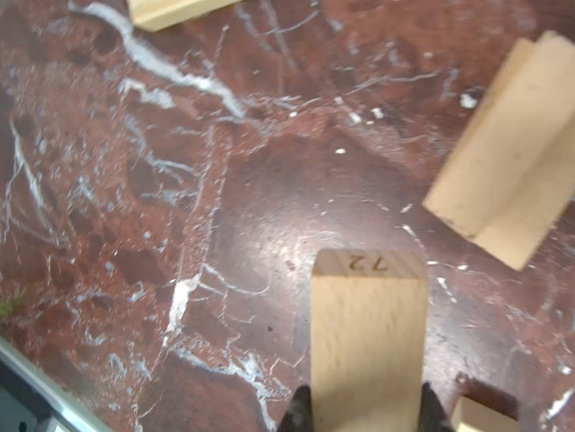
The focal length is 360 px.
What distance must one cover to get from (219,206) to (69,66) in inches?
4.89

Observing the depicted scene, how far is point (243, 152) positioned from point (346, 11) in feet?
0.284

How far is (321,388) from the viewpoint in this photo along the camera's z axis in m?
0.082

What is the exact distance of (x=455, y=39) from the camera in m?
0.148

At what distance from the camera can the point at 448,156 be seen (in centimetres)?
15.8

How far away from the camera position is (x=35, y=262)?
0.290 m

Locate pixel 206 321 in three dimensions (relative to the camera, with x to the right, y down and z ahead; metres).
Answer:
(-0.046, 0.059, 0.237)

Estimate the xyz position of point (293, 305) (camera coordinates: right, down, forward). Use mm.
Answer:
(5, 47, 209)

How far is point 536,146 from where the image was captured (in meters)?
0.117

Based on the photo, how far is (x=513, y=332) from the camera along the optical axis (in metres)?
0.159

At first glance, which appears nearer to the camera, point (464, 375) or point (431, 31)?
point (431, 31)

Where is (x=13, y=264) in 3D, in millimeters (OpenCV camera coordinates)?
(-186, 30, 300)

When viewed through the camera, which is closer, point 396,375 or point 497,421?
point 396,375

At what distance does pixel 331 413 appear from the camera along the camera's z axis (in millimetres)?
83

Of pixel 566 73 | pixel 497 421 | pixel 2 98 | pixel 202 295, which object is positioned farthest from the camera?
pixel 2 98

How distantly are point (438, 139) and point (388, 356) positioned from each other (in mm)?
114

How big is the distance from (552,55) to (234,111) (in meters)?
0.152

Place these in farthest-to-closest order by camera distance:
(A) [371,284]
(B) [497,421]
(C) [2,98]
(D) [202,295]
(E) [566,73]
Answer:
1. (C) [2,98]
2. (D) [202,295]
3. (B) [497,421]
4. (E) [566,73]
5. (A) [371,284]

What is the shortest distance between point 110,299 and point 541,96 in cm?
26.9

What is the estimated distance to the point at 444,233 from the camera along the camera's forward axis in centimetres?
16.5

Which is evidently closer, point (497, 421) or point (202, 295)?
point (497, 421)

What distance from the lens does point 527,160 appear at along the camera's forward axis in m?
0.119

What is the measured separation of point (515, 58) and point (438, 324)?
0.121 m
